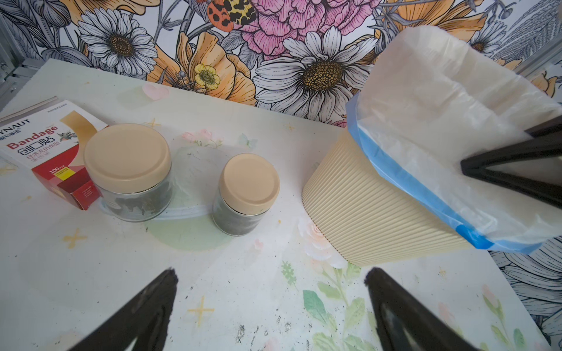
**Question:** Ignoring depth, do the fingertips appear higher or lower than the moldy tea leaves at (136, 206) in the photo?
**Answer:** lower

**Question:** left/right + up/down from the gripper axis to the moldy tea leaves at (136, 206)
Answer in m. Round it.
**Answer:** left 0.17; down 0.06

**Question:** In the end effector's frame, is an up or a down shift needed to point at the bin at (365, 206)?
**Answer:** down

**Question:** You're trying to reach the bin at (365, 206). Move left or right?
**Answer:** right

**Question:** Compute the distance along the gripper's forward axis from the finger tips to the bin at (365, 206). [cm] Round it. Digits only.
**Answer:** 17

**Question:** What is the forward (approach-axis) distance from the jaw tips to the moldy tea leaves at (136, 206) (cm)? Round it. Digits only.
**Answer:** 14

